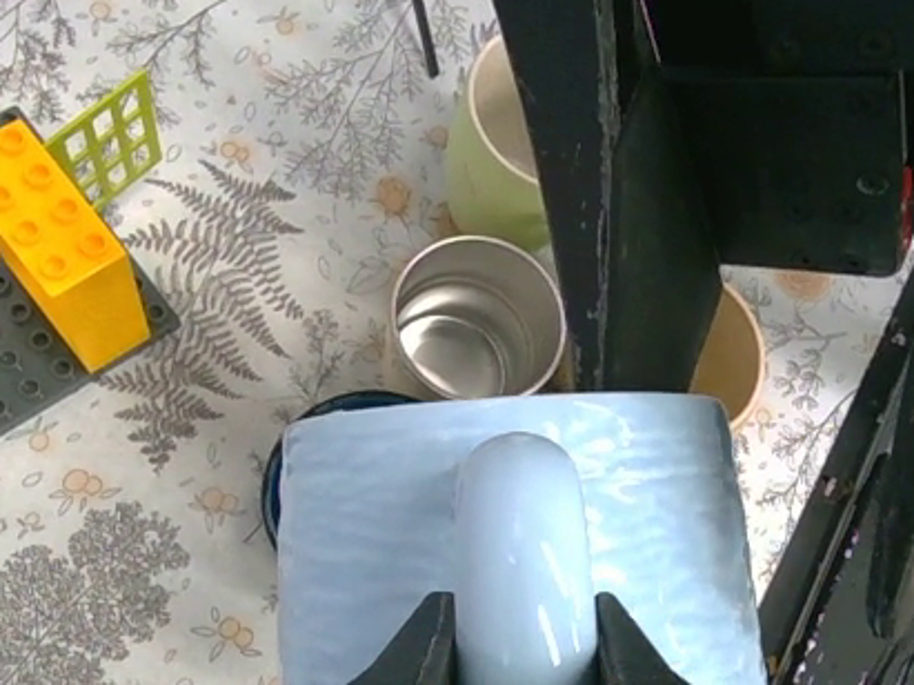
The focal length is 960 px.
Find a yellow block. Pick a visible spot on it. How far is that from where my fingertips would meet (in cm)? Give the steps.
Where the fingertips would meet: at (528, 602), depth ≈ 14.9 cm
Yellow block: at (56, 243), depth ≈ 34.7 cm
Forward = object depth - fingertip depth = 34.7 - 14.9 = 19.8 cm
Right of the fingertips ≈ -17.5 cm
Down from the fingertips ≈ -10.6 cm
Distance = √(forward² + right² + down²) = √(19.8² + (-17.5)² + (-10.6)²) = 28.5 cm
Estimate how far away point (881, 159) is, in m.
0.170
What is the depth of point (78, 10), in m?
0.472
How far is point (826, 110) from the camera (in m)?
0.164
